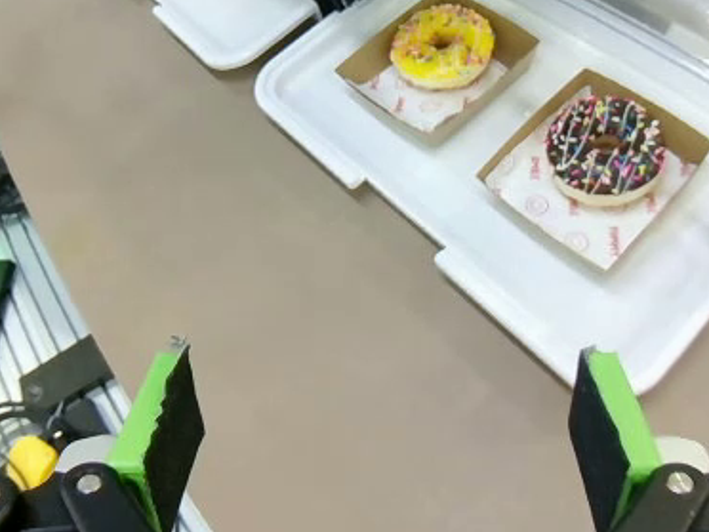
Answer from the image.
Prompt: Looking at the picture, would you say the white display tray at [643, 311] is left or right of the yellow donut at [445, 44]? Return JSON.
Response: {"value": "right"}

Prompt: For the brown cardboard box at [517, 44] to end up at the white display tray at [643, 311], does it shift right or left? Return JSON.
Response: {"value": "right"}

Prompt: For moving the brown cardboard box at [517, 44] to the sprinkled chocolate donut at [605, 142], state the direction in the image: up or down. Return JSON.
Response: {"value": "down"}

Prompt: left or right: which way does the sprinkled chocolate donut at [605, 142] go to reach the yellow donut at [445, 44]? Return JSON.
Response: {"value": "left"}

